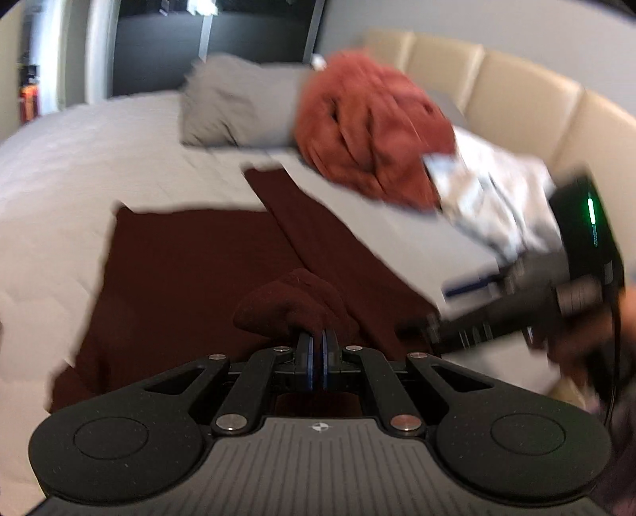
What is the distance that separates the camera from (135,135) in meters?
0.682

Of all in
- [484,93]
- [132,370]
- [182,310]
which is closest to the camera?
[132,370]

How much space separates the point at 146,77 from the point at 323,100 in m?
2.106

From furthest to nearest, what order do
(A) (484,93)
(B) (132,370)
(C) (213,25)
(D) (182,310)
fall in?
(C) (213,25), (A) (484,93), (D) (182,310), (B) (132,370)

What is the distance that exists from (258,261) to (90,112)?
4.025 ft

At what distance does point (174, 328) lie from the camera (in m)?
0.275

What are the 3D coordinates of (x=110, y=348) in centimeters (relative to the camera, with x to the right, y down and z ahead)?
(-20.9, 8.2, 23.2)

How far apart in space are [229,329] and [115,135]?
79.1 cm

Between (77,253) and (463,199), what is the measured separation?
28.35 inches

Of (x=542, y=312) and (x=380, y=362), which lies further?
(x=542, y=312)

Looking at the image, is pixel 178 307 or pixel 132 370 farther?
pixel 178 307

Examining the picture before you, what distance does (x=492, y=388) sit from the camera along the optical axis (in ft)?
0.222

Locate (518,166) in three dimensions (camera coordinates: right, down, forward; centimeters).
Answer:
(49.6, -25.3, 60.1)

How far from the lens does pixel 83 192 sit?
43.1cm

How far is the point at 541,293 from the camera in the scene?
0.483 ft

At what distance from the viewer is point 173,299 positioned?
30.3 centimetres

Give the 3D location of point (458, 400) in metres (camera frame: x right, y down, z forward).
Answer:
(0.035, 0.035, 0.065)

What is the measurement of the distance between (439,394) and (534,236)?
2.130 feet

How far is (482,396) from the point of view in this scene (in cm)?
6.4

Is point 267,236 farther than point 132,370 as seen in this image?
Yes

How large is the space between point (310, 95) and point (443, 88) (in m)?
0.842

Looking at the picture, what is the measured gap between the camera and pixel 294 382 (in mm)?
96

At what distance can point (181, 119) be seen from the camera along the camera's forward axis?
800mm
